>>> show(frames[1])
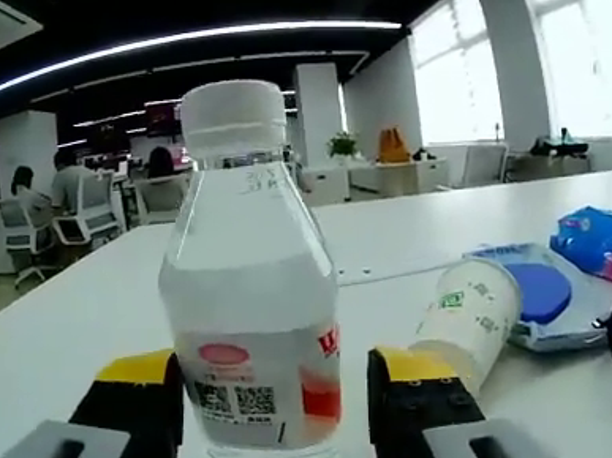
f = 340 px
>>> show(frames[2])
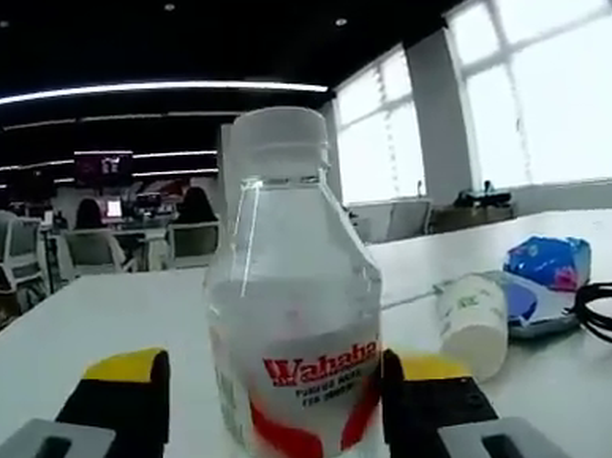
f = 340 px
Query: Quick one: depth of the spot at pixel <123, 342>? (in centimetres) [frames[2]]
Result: 37.5
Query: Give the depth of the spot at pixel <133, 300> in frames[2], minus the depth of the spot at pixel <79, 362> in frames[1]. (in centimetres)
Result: 34.2
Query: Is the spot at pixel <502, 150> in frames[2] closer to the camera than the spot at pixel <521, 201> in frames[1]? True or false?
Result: false
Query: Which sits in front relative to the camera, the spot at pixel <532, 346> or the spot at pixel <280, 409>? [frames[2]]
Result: spot at pixel <280, 409>
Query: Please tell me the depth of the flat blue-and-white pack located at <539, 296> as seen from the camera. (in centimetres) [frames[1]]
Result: 25.6
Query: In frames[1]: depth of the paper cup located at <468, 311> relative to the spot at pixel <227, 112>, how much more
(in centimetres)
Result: 10.1
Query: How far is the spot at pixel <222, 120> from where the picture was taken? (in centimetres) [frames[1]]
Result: 8.6
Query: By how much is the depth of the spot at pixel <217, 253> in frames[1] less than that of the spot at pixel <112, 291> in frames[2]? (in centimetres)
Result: 57.9
